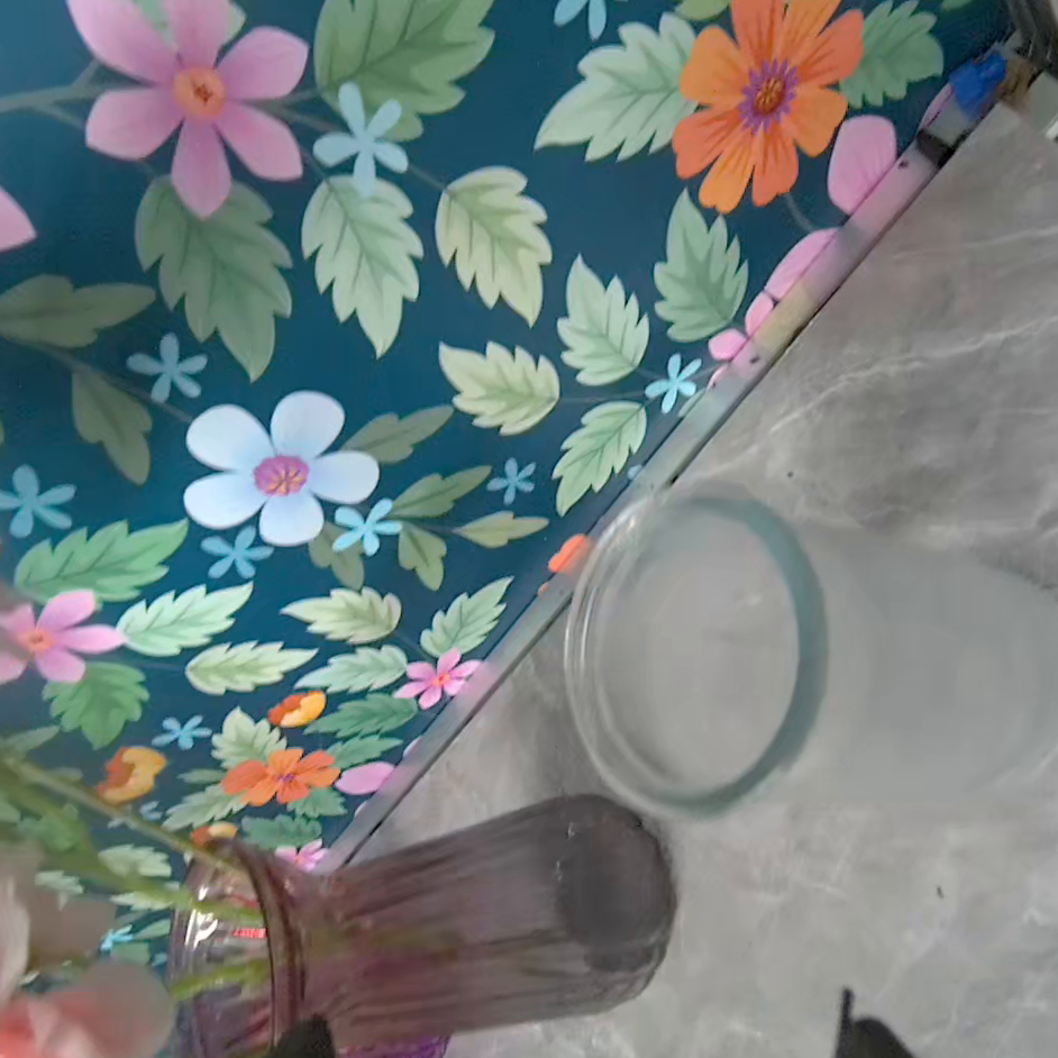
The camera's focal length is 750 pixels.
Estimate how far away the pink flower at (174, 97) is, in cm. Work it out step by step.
Physical size ~ 6.4 cm
Edges: (91, 109), (299, 80)
Size in pixels = sqrt((299 - 91)**2 + (109 - 80)**2) = 210 px
Distance from the camera = focal length * physical size / size in pixels = 750 * 6.4 / 210 = 22.9 cm
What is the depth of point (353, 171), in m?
0.280
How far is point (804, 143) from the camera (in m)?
0.344
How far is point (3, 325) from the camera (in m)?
0.270
